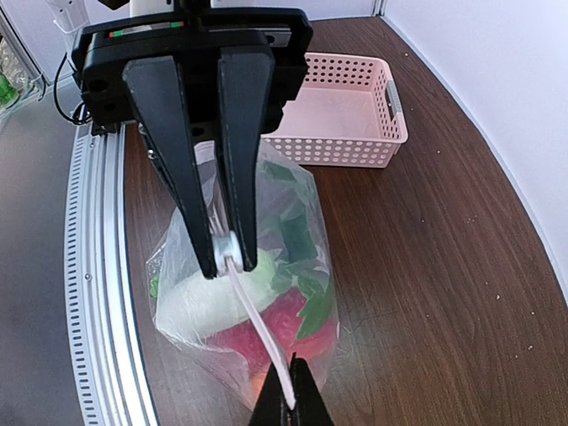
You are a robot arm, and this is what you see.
What's the distance from my viewpoint to point (x=516, y=241)? Answer in a sentence.
=> The depth is 42.7 centimetres.
Between point (x=65, y=348) and point (x=446, y=37), which is at greater depth? Answer in a sentence.
=> Point (x=446, y=37) is further away.
Please tell me the depth of point (x=246, y=129) as seen from the camera. Tell me briefly.
=> Maybe 9.7 centimetres.
Can you measure point (x=69, y=397) to point (x=65, y=348)? Answer in a sentence.
=> The distance is about 7.9 centimetres.
Point (x=193, y=240) — depth? Tell me briefly.
=> 9.5 centimetres.
